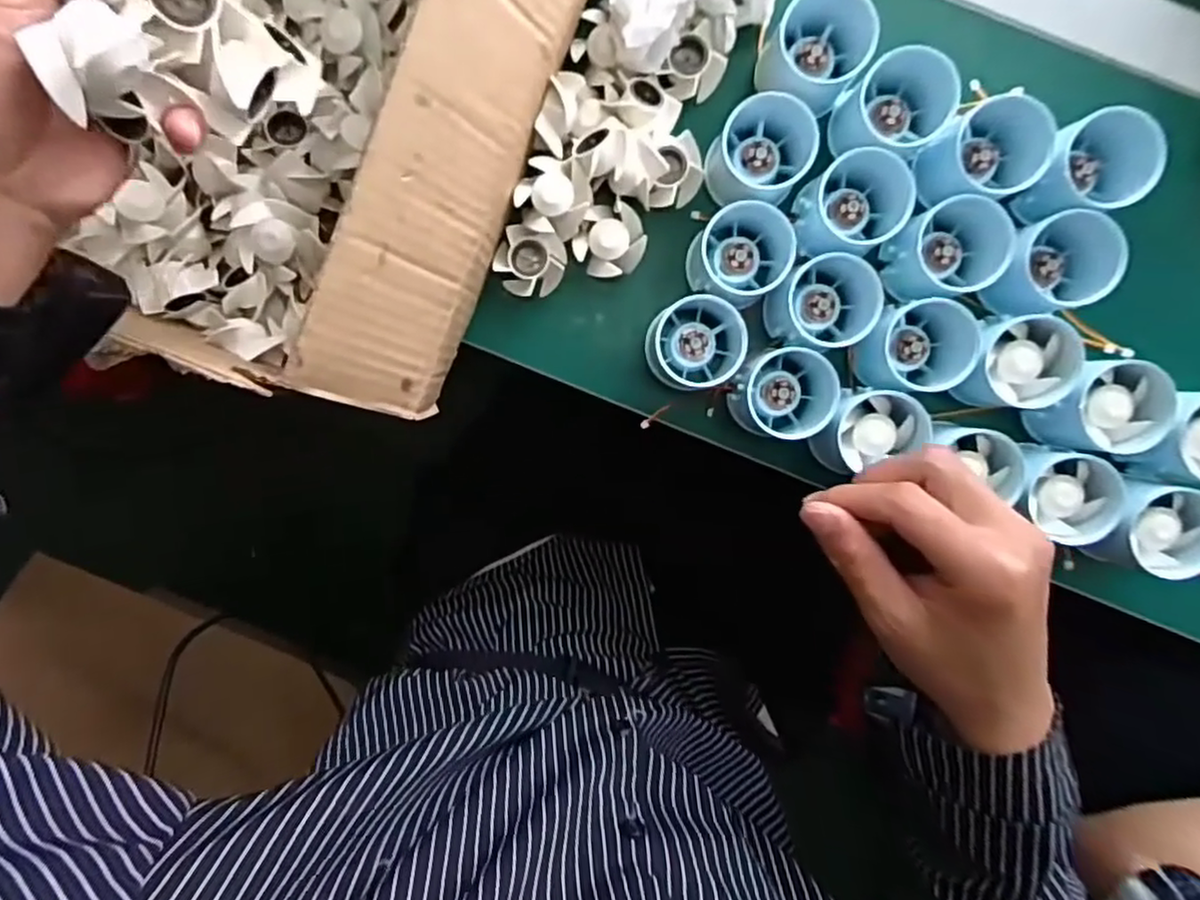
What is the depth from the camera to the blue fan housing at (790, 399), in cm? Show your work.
Edges: (726, 395), (841, 394)
Actual size across the view ≈ 6.8 cm
Size in pixels = √((841 - 726)² + (395 - 394)²) = 115 px
Focal length ≈ 680 px
Distance = focal length × actual size / size in pixels = 680 × 6.8 / 115 = 40.2 cm
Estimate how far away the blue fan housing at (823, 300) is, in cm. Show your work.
Edges: (762, 302), (885, 302)
Actual size across the view ≈ 7.2 cm
Size in pixels = 885 - 762 = 123 px
Distance = focal length × actual size / size in pixels = 680 × 7.2 / 123 = 39.8 cm
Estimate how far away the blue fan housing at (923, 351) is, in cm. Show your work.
Edges: (849, 351), (981, 351)
Actual size across the view ≈ 7.7 cm
Size in pixels = 981 - 849 = 132 px
Distance = focal length × actual size / size in pixels = 680 × 7.7 / 132 = 39.7 cm
